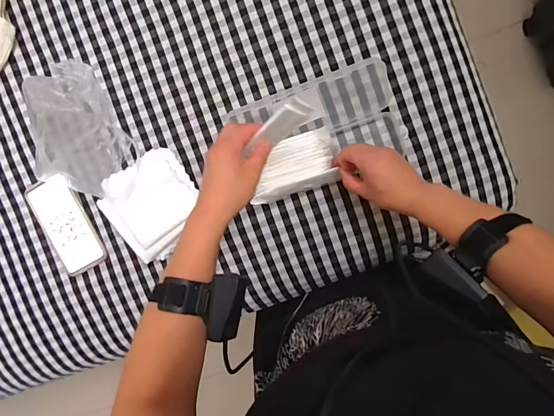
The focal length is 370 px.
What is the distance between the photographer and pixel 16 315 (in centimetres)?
66.1

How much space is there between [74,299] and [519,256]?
2.175 feet

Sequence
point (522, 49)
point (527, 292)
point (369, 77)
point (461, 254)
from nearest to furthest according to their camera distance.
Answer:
point (527, 292), point (461, 254), point (369, 77), point (522, 49)

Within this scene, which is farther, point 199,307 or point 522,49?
point 522,49

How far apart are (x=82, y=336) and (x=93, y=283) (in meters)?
0.10

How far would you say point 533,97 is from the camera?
4.119 ft

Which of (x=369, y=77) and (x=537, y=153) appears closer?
(x=369, y=77)

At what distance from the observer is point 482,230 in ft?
1.27

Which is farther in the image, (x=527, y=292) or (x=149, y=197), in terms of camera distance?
(x=149, y=197)

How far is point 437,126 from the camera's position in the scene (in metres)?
0.55

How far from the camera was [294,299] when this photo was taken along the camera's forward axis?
0.65m

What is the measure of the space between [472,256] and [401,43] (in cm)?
32.7

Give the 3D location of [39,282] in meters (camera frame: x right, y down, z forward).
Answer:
(-0.416, 0.131, 0.652)

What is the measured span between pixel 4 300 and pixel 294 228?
1.755ft

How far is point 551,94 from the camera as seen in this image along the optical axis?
3.972ft

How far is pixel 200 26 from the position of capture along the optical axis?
58.1 centimetres

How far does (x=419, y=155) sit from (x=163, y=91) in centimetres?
41.0

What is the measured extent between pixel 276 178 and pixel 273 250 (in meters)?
0.13

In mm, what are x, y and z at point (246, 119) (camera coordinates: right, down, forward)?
(-47, -138, 581)

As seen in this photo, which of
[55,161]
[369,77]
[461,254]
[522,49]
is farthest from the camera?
[522,49]

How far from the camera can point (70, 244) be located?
0.63 meters

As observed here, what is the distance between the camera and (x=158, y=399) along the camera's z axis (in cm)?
35.1

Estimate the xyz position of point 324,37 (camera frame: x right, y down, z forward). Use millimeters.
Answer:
(71, -253, 551)
